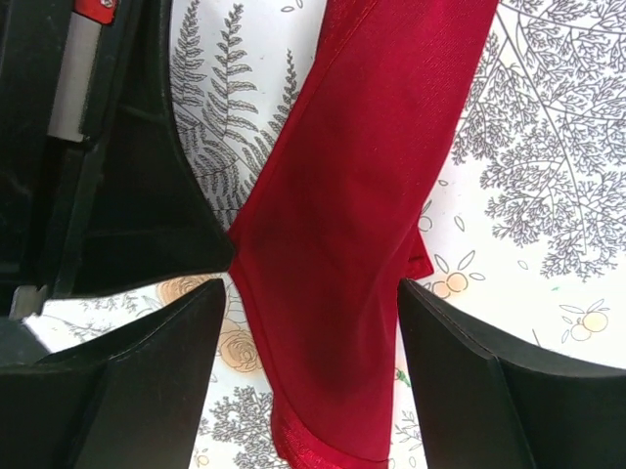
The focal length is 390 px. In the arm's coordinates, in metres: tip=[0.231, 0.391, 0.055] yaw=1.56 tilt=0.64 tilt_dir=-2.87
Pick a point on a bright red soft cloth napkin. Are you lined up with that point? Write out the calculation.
Bright red soft cloth napkin: at (325, 234)
Going straight down, the gripper lands at: (324, 263)
Offset right in the picture ≈ 0.001 m
Offset up in the picture ≈ 0.014 m
Picture right, in the arm's axes = (cos(yaw), sin(yaw)) = (cos(1.56), sin(1.56)) = (0.011, 1.000)
Picture up, in the arm's axes = (-sin(yaw), cos(yaw)) = (-1.000, 0.011)
Move = offset right × picture right + offset up × picture up = 0.001 × (0.011, 1.000) + 0.014 × (-1.000, 0.011) = (-0.014, 0.001) m
Target = tip + move = (0.231, 0.391) + (-0.014, 0.001) = (0.217, 0.392) m
Length of the move = √((-0.014)² + 0.001²) = 0.014 m
Lined up (within 0.02 m)? 0.014 < 0.02, so yes
